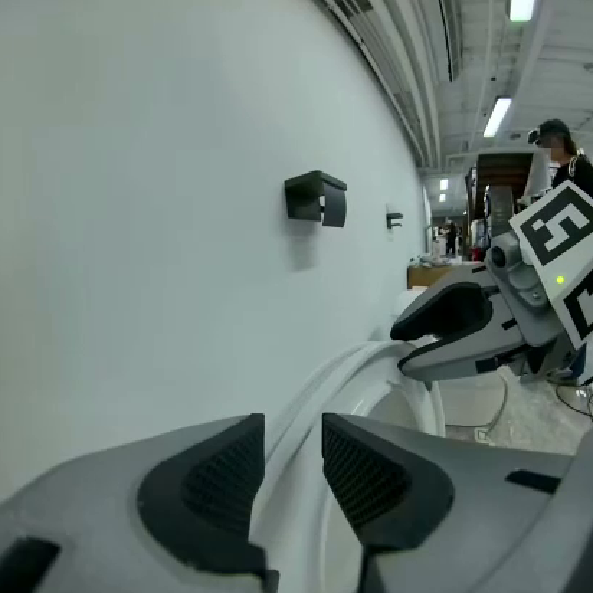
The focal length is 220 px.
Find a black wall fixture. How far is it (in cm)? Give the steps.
Location: (315, 197)
Endpoints: (315, 171), (315, 222)
Size in pixels = 222 - 171 = 51 px
Physical size ~ 12.4 cm
Distance from the camera = focal length * physical size / size in pixels = 220 * 12.4 / 51 = 53.5 cm
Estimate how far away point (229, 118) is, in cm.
36.9
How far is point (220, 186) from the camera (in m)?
0.381
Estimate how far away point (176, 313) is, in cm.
33.7
